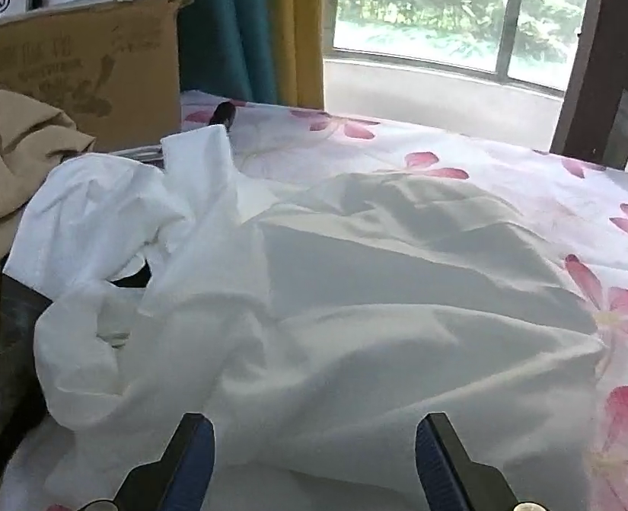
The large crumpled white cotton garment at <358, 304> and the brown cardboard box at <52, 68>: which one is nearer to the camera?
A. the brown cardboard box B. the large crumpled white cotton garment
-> B.
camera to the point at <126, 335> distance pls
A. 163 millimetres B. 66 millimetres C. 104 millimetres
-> A.
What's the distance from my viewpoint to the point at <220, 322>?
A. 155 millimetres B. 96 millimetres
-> A.
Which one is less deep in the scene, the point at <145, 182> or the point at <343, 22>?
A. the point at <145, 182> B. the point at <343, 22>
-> A.
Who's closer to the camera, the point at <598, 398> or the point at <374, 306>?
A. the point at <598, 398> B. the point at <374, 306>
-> B.
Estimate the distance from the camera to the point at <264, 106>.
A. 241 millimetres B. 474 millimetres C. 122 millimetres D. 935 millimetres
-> B.
